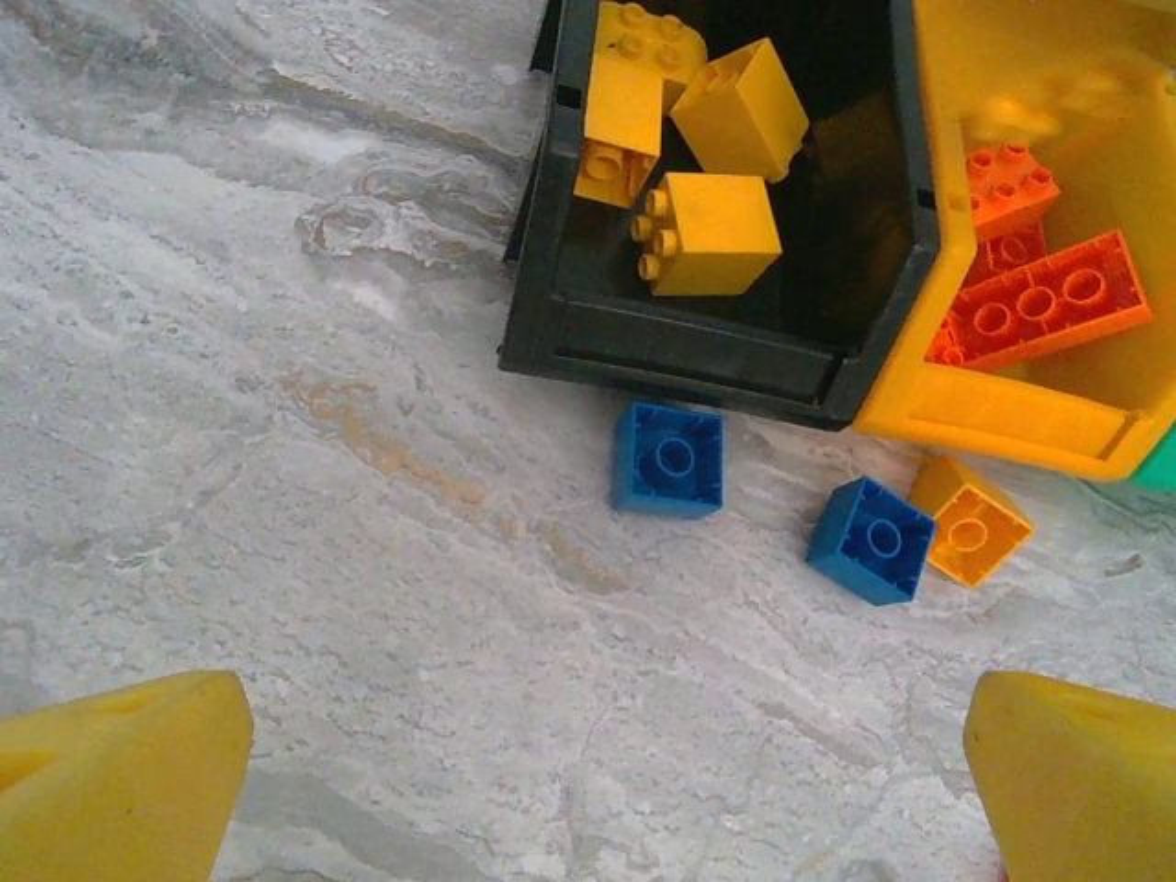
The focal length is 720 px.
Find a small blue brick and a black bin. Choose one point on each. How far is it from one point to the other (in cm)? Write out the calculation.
Small blue brick: at (871, 541), depth ≈ 24.1 cm
Black bin: at (794, 350), depth ≈ 22.7 cm
Gap in the image plane ≈ 6.9 cm
Depth gap = 24.1 - 22.7 = 1.4 cm
Straight-line distance = √(gap in the image plane² + depth gap²) = √(6.9² + 1.4²) = 7.0 cm
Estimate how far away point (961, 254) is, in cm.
21.1
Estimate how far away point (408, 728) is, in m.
0.203
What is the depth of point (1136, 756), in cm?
6.7
